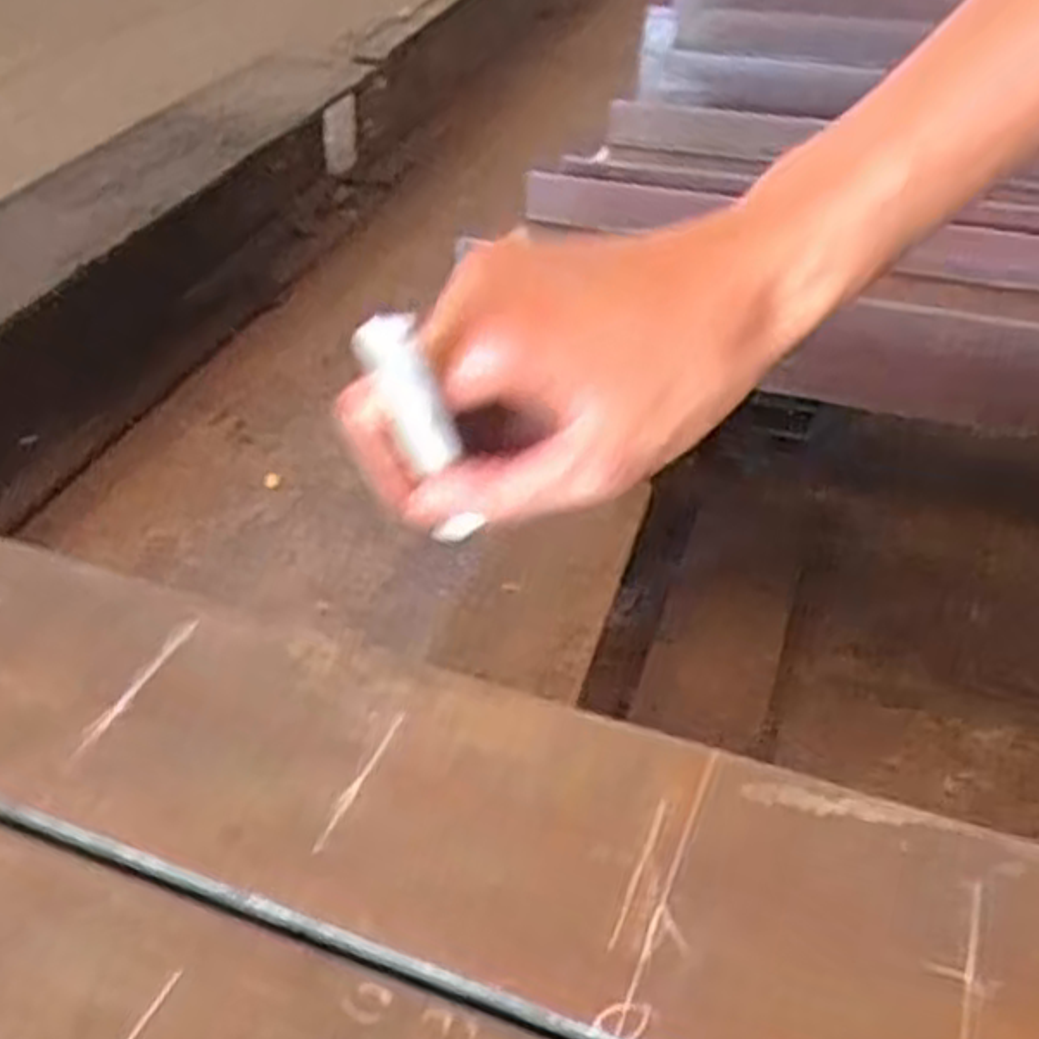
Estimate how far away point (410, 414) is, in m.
0.317
